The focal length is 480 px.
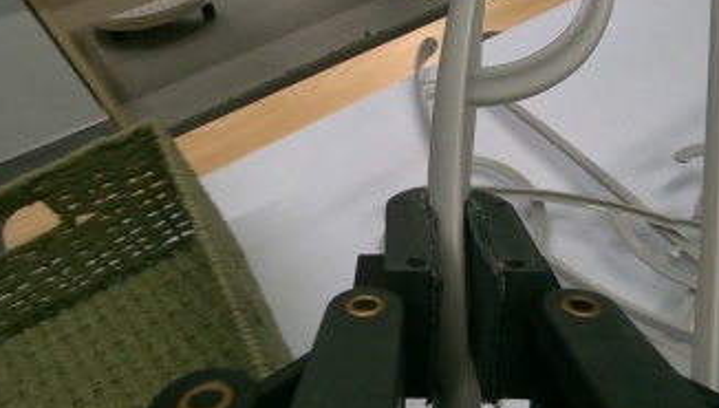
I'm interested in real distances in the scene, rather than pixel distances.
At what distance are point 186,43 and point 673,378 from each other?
1.891 m

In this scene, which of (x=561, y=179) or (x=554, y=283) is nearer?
(x=554, y=283)

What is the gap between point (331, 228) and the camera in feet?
1.301

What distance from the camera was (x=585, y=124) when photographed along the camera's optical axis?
42.9 centimetres

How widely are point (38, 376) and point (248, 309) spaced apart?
195 millimetres

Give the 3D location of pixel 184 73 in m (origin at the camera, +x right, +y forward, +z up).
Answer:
(-0.569, 1.610, 0.426)

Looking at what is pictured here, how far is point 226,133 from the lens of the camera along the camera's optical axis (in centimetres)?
51.4

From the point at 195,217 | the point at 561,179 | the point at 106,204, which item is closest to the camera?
the point at 195,217

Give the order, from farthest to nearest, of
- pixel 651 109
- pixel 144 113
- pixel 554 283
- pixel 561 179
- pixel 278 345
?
1. pixel 144 113
2. pixel 651 109
3. pixel 561 179
4. pixel 278 345
5. pixel 554 283

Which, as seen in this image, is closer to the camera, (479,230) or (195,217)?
(479,230)

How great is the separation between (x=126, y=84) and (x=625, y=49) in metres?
1.543

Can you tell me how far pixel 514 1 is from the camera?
595 millimetres

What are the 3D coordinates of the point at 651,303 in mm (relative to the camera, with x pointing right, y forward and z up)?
(203, 316, -69)

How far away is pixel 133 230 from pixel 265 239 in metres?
0.096

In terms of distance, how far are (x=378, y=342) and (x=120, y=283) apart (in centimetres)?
36.6

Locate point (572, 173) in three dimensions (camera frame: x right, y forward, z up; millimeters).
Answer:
(183, 396, 26)

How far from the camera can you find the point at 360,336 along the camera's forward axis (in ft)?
0.219

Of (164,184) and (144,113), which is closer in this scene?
(164,184)

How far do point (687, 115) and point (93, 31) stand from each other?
200.2cm

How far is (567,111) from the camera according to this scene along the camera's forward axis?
1.453 feet

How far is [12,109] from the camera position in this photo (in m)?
1.264

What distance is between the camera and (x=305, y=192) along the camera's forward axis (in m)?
0.424

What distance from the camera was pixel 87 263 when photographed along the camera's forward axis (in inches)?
14.29
